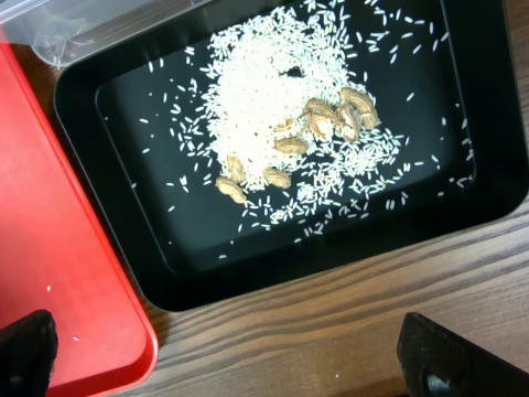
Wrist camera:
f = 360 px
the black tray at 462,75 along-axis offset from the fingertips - 18 centimetres
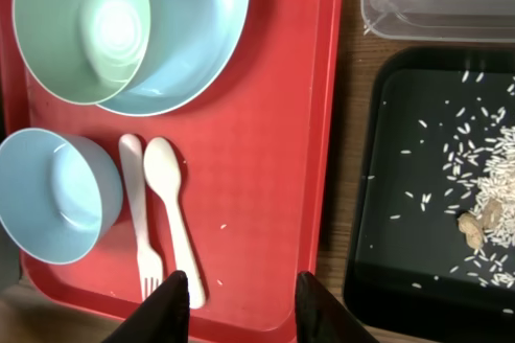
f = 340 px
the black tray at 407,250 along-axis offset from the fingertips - 13 centimetres
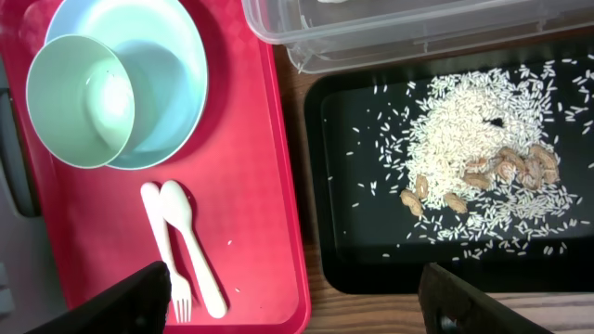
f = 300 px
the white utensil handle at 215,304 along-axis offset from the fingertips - 16 centimetres
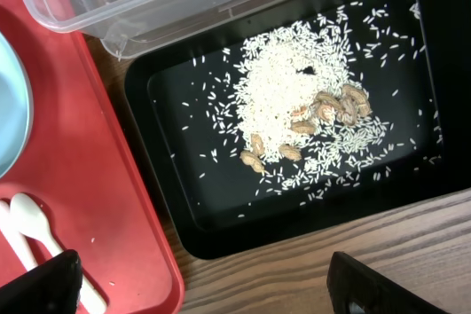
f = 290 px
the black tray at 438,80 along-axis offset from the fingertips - 18 centimetres
